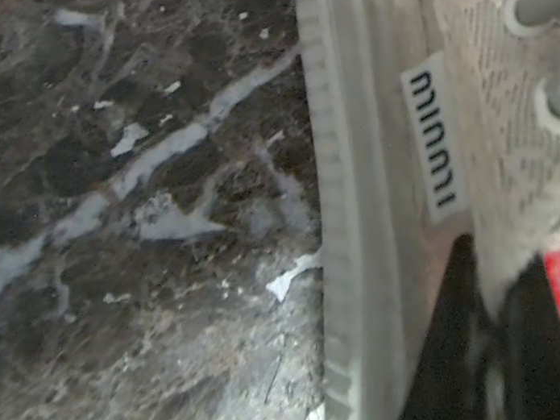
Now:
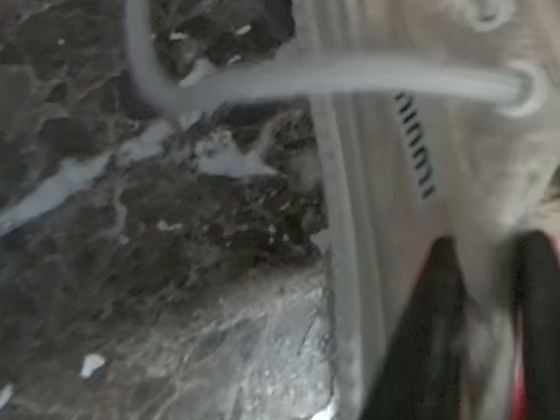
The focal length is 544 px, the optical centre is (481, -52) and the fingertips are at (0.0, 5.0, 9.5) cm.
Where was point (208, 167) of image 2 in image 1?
[150, 232]
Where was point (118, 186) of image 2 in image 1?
[58, 266]
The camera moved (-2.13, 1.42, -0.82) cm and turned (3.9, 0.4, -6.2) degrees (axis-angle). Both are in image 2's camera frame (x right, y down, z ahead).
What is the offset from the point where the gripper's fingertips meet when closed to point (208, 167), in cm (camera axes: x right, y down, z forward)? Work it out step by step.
Same point in image 1: (150, 232)
Lens distortion: small
With the camera's turn undone = (150, 232) rotated by (-3.9, -0.4, 6.2) degrees = (100, 242)
Shift in x = 100 - 208 = -108 px
Pixels from centre = 100 - 481 = -381 px
Depth = (focal length * move right - pixels from centre * move ahead) / shift = (544 * (-2.13) - (-381) * (-0.82)) / (-108) = (-1158.72 - 312.42) / (-108) = -1471.14 / (-108) = 13.6 cm
Right of the camera: about -6.8 cm
Down from the camera: about 5.1 cm
From the fingertips = (right, down, depth) - fingertips = (-6.8, 5.1, 13.6) - (0.0, 5.0, 9.5) = (-6.8, 0.1, 4.1) cm
Is that point where the fingertips would close? no
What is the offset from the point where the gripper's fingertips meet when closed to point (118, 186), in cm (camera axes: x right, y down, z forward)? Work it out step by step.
Same point in image 1: (58, 266)
Lens distortion: small
With the camera's turn undone = (58, 266) rotated by (-3.9, -0.4, 6.2) degrees = (-1, 269)
Shift in x = -1 - 118 = -119 px
Pixels from centre = -1 - 481 = -482 px
Depth = (focal length * move right - pixels from centre * move ahead) / shift = (544 * (-2.13) - (-482) * (-0.82)) / (-119) = (-1158.72 - 395.24) / (-119) = -1553.96 / (-119) = 13.1 cm
Right of the camera: about -8.7 cm
Down from the camera: about 5.4 cm
From the fingertips = (right, down, depth) - fingertips = (-8.7, 5.4, 13.1) - (0.0, 5.0, 9.5) = (-8.7, 0.4, 3.6) cm
Is that point where the fingertips would close? no
